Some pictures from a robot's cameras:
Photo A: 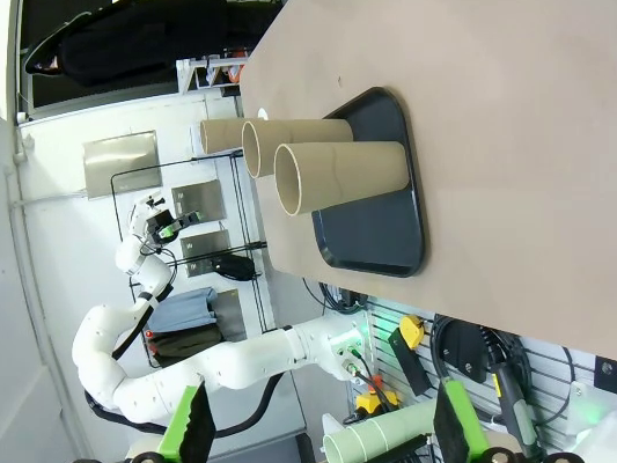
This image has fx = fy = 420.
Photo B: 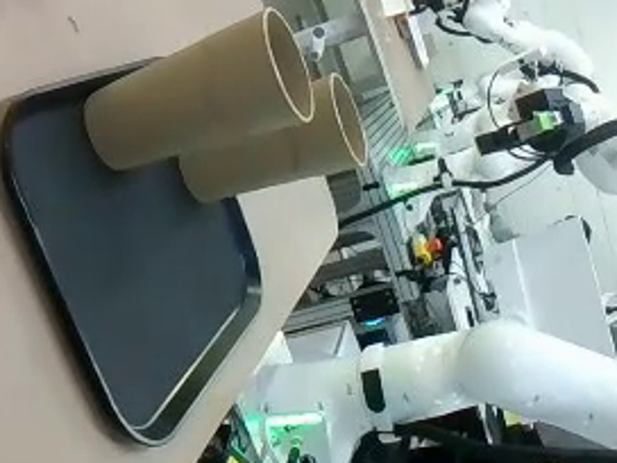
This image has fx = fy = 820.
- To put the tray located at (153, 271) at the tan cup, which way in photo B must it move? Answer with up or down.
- Up
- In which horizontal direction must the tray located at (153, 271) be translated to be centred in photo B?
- Right
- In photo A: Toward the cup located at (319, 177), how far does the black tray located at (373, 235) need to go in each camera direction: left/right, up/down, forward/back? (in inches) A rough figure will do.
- 3 in to the left, 2 in up, 7 in back
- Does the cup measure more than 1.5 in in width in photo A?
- Yes
